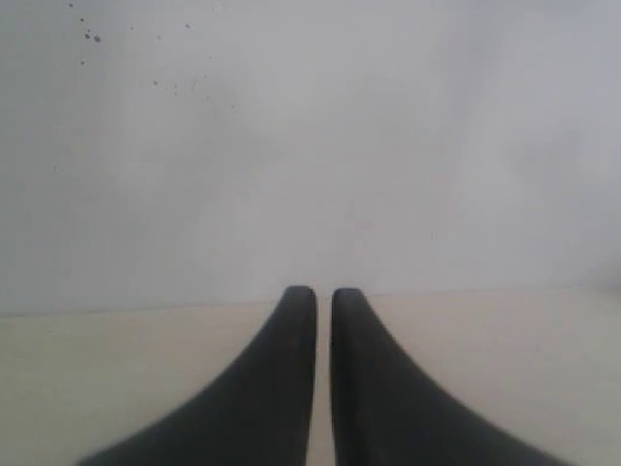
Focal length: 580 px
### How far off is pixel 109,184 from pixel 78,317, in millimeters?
roughly 161 millimeters

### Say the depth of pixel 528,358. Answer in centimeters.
roughly 61.4 centimeters

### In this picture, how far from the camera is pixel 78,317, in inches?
roughly 26.0 inches

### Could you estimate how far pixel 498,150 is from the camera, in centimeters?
roughly 68.7 centimeters

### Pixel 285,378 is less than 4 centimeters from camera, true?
no

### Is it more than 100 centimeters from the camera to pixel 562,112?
no

